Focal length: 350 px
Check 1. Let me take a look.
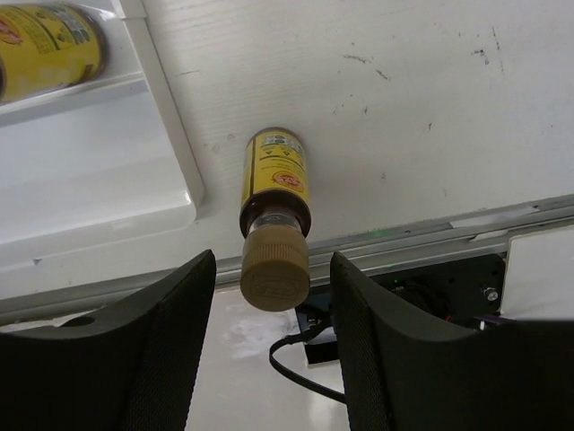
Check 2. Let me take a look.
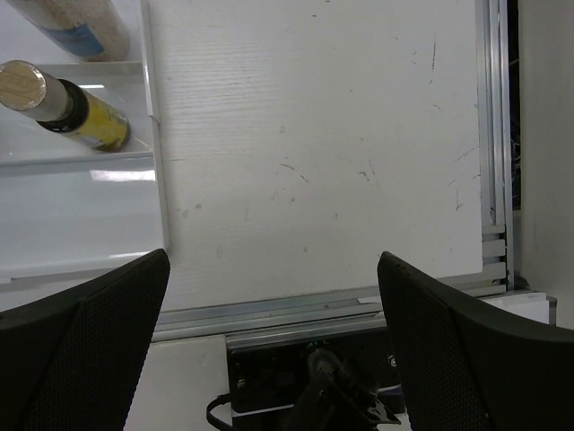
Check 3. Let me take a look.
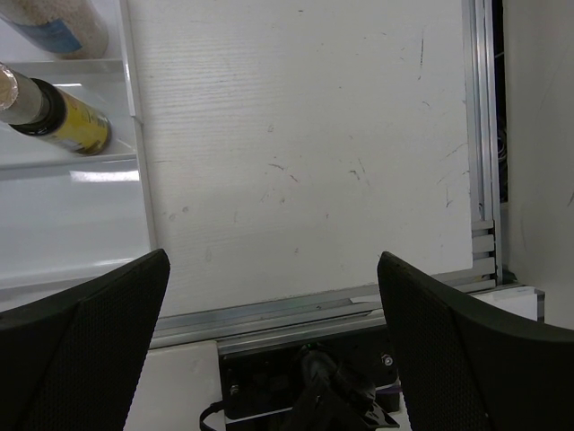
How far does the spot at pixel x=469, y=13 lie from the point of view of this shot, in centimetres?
40.6 centimeters
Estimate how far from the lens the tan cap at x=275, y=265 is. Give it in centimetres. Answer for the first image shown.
13.4 centimeters
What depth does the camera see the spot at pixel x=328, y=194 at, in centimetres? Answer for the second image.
38.3 centimeters
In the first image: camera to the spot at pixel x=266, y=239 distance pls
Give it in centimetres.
14.3 centimeters
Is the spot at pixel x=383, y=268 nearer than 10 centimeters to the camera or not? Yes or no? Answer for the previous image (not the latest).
no
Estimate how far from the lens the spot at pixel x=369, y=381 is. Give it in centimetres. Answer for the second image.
29.1 centimeters
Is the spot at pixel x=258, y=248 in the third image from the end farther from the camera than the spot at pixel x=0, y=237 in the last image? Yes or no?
no
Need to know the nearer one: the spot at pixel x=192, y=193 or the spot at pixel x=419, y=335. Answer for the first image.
the spot at pixel x=419, y=335
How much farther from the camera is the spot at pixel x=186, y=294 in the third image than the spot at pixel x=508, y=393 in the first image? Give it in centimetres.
32.2 centimeters
